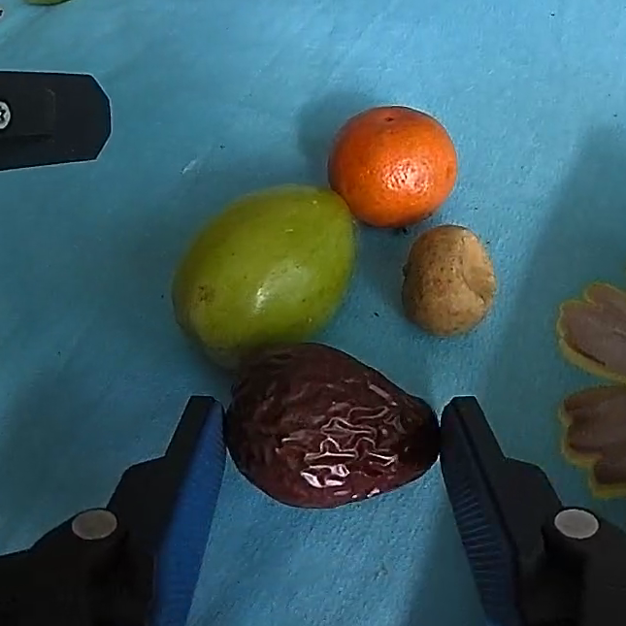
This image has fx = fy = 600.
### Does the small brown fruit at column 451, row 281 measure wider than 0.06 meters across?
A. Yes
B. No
B. No

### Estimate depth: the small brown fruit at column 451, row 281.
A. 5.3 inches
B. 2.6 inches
A. 5.3 inches

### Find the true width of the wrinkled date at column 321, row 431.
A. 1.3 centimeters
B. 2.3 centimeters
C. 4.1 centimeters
C. 4.1 centimeters

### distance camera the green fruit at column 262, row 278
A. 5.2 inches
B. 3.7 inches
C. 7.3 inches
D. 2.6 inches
A. 5.2 inches

